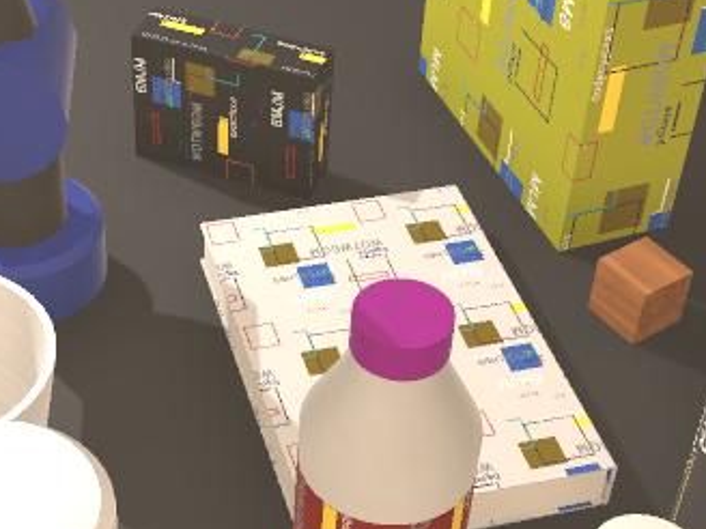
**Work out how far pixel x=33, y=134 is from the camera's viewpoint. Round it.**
58 cm

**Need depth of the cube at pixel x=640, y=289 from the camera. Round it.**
65 cm

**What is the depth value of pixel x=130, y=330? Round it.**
65 cm

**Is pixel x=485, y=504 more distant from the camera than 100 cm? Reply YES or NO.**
NO

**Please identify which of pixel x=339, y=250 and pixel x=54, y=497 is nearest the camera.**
Pixel x=54, y=497

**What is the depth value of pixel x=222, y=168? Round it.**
73 cm

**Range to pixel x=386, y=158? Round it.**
75 cm

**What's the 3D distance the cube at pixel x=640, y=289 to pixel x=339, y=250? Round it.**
13 cm

